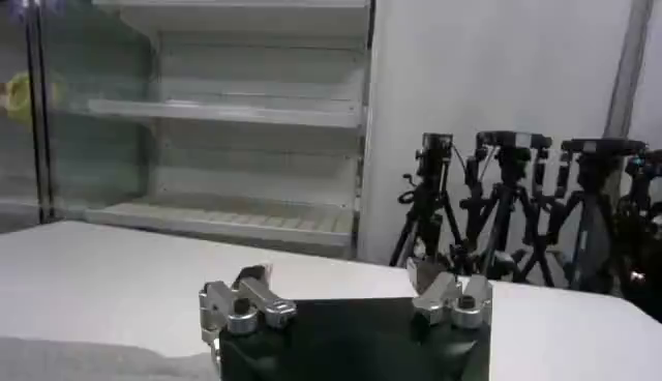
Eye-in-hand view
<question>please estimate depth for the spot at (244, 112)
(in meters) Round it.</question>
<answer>1.06 meters</answer>
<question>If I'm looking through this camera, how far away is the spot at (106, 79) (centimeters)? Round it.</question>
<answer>122 centimeters</answer>
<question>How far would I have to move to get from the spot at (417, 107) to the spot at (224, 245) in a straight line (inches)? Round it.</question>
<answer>45 inches</answer>
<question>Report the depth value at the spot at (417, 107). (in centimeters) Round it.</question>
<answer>154 centimeters</answer>
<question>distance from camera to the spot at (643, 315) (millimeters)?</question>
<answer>526 millimeters</answer>
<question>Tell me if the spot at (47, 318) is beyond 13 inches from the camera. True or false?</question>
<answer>True</answer>
